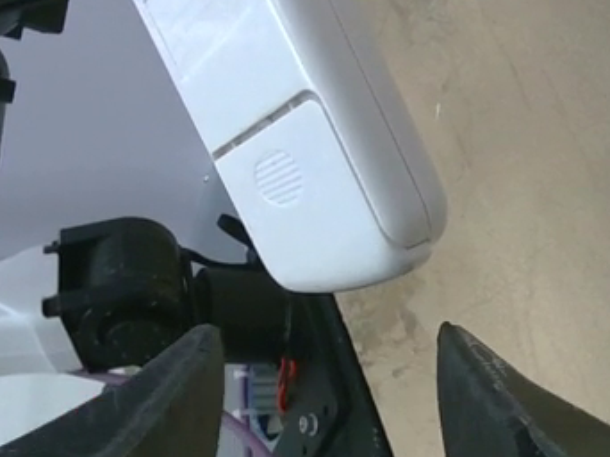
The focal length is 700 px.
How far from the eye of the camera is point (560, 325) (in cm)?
25.0

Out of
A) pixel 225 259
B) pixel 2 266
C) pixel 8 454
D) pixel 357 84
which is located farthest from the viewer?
pixel 225 259

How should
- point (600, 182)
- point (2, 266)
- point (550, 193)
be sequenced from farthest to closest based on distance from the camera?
point (2, 266), point (550, 193), point (600, 182)

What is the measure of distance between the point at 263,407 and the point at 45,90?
35.4 cm

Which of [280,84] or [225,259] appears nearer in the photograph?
[280,84]

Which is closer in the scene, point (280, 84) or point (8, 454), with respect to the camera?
point (8, 454)

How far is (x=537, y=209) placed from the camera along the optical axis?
26.7 centimetres

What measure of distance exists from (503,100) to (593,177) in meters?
0.07

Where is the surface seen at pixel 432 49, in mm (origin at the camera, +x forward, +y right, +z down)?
(352, 64, -89)

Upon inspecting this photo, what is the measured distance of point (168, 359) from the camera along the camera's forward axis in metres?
0.12

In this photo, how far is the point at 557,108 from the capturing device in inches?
10.29

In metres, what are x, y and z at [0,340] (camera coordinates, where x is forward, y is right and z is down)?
(0.392, -0.168, 0.062)

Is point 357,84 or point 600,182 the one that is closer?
point 357,84

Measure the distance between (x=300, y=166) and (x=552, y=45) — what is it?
0.18 metres

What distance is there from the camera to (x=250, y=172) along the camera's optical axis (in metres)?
0.14

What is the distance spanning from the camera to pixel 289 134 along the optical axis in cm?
12.5

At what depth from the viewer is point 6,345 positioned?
0.39 meters

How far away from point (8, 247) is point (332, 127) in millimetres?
693

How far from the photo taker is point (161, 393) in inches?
4.07

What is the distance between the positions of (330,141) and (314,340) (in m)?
0.32

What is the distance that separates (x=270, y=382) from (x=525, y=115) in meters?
0.28

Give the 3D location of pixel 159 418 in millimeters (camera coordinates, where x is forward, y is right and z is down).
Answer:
(98, -20, 27)

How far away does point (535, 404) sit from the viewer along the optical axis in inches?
3.78
